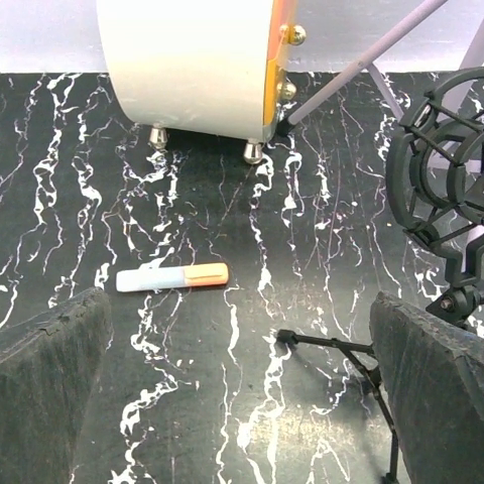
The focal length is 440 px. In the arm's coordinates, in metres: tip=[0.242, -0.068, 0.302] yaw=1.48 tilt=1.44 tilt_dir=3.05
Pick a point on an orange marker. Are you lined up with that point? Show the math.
Orange marker: at (205, 274)
Spot straight below the gripper: (231, 437)
Gap right in the picture ≈ -0.031 m
Gap up in the picture ≈ 0.157 m
Picture right, in the arm's axes = (cos(yaw), sin(yaw)) = (cos(1.48), sin(1.48)) = (0.091, 0.996)
Picture up, in the arm's axes = (-sin(yaw), cos(yaw)) = (-0.996, 0.091)
Move = gap right * picture right + gap up * picture up = -0.031 * (0.091, 0.996) + 0.157 * (-0.996, 0.091) = (-0.159, -0.017) m
Target = tip + move = (0.242, -0.068) + (-0.159, -0.017) = (0.083, -0.085) m
Distance to move = sqrt((-0.159)^2 + (-0.017)^2) = 0.160 m
Lined up (within 0.02 m)? 0.160 >= 0.02, so no
